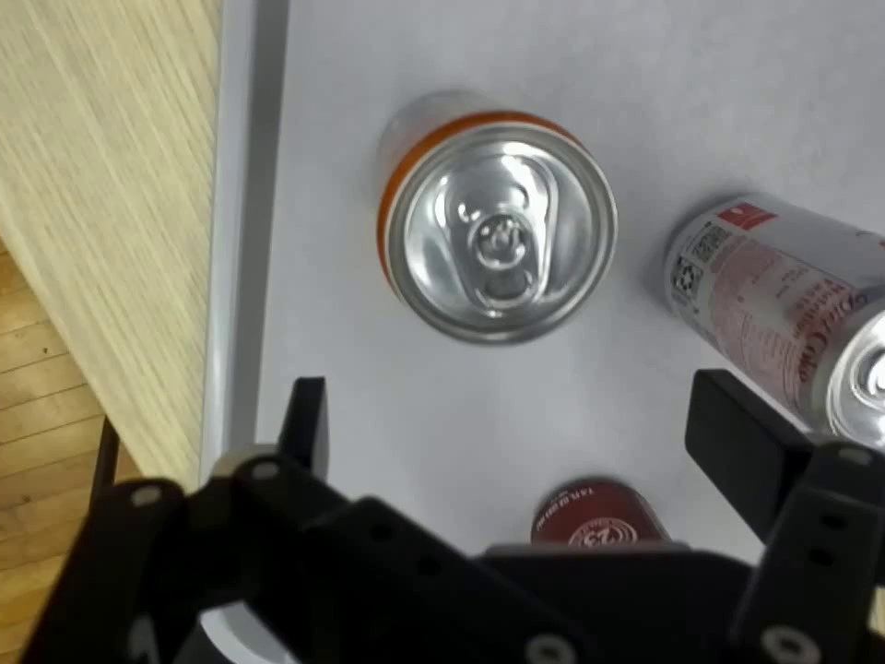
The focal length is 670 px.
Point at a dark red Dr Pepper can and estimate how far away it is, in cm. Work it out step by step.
Position in the image: (597, 516)
Opposite edges: (535, 514), (650, 508)
Size in the image = sqrt((650 - 535)**2 + (514 - 508)**2) = 115 px
Actual size ~ 4.8 cm
Distance from the camera = focal length * actual size / size in the image = 670 * 4.8 / 115 = 28.0 cm
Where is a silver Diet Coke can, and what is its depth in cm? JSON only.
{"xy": [791, 295], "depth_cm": 18.9}
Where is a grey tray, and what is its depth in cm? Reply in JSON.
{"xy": [385, 397], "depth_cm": 28.7}
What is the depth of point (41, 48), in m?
0.238
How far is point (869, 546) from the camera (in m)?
0.084
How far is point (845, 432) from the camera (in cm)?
17.6
